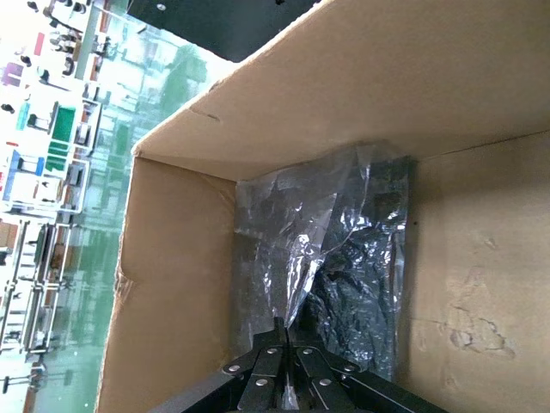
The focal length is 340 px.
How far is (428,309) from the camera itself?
0.23 m

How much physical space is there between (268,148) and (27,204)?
6.37 m

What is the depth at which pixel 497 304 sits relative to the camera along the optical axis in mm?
195

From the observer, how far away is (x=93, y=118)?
18.501ft

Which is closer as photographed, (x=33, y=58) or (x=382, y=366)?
(x=382, y=366)

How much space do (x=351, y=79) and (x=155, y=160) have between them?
18.7 cm

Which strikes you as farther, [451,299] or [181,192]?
[181,192]

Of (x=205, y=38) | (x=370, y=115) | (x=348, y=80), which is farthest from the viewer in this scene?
(x=205, y=38)

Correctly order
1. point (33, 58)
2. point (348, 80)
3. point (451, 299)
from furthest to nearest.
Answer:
point (33, 58) → point (451, 299) → point (348, 80)

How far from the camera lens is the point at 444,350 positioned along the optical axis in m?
0.21

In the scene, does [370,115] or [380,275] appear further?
[380,275]

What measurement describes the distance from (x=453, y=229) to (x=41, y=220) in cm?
647.0

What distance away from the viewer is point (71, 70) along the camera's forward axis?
4168 millimetres

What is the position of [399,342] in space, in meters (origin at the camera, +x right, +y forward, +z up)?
(0.089, 0.237, -0.097)

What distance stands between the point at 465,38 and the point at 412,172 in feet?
0.44

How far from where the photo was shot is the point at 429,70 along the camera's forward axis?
0.15 metres

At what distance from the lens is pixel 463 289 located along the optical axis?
0.691 feet

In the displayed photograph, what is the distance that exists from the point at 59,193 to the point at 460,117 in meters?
6.42

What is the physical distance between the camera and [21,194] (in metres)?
5.24

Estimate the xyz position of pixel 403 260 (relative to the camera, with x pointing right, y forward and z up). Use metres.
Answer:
(0.089, 0.228, -0.037)

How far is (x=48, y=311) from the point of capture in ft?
17.63

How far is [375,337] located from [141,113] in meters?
4.09

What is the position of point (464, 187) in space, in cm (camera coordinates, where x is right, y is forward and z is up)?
(12.6, 22.1, 1.2)
